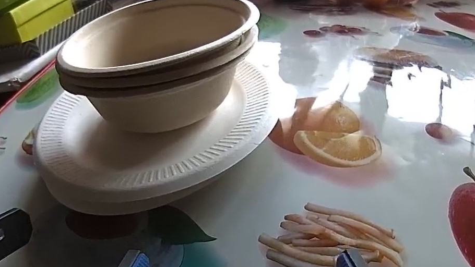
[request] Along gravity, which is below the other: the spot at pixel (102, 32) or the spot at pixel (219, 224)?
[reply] The spot at pixel (219, 224).
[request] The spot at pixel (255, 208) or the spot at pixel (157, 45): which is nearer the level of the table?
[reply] The spot at pixel (255, 208).
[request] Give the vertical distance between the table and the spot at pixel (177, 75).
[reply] About 0.066m.
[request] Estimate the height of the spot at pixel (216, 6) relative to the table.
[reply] About 0.070m.
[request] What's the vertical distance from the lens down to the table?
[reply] About 0.130m.
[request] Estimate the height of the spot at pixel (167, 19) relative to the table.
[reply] About 0.064m.
